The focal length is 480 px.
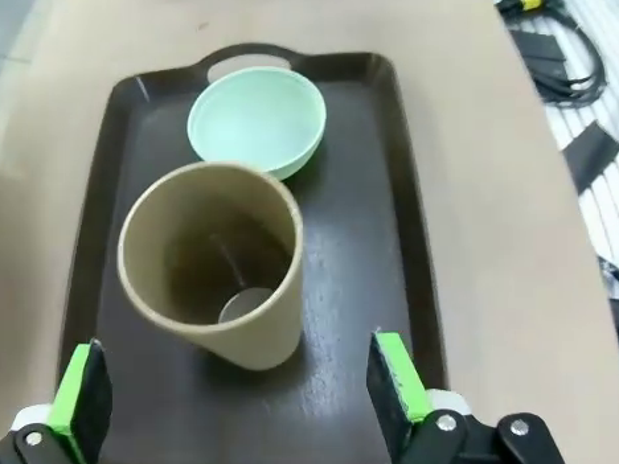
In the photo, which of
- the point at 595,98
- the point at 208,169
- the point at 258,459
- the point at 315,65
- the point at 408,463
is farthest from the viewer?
the point at 595,98

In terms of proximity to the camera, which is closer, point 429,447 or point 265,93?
point 429,447

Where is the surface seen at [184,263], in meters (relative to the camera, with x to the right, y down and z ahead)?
(-0.074, 0.019, 0.278)

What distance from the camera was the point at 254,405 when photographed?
1.102ft

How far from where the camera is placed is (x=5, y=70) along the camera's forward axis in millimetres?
1824

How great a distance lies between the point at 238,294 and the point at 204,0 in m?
0.398

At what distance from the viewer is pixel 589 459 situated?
0.300m

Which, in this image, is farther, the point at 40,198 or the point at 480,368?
the point at 40,198

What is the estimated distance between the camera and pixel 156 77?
18.09 inches

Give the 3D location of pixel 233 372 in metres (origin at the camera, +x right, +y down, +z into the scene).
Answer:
(-0.056, 0.106, 0.347)

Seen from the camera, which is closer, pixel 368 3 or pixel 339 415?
pixel 339 415

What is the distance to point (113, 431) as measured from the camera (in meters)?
0.327

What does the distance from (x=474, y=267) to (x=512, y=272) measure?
34mm

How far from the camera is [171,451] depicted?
1.051ft

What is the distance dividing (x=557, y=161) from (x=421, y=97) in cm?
15.0

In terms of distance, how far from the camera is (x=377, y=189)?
1.345 feet

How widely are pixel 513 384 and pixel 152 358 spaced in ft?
0.918

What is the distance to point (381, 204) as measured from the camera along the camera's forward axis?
40.3 centimetres

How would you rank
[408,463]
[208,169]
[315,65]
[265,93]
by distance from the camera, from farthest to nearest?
[315,65]
[265,93]
[208,169]
[408,463]

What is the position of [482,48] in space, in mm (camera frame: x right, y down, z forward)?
(196, -202, 487)

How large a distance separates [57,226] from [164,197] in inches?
9.67

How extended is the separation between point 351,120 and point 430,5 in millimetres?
212

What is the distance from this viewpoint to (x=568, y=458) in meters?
0.303
